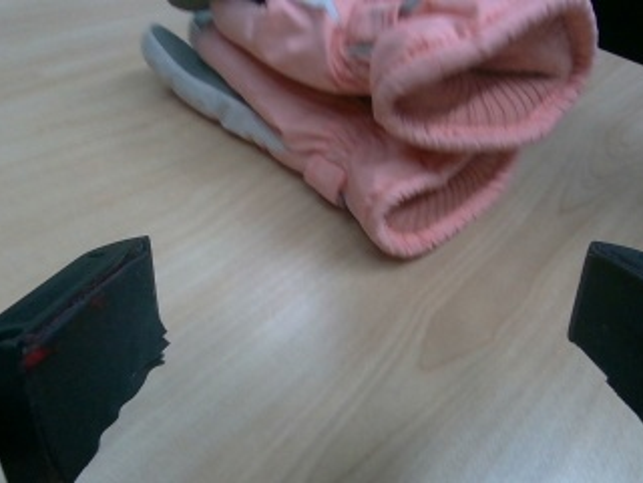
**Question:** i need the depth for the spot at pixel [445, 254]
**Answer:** 19.7 centimeters

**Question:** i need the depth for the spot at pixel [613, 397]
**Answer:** 15.7 centimeters

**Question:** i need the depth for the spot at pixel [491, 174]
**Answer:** 20.4 centimeters

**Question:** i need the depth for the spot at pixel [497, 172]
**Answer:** 20.5 centimeters

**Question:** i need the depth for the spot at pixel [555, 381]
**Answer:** 16.0 centimeters

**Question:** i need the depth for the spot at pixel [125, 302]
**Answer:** 7.8 centimeters

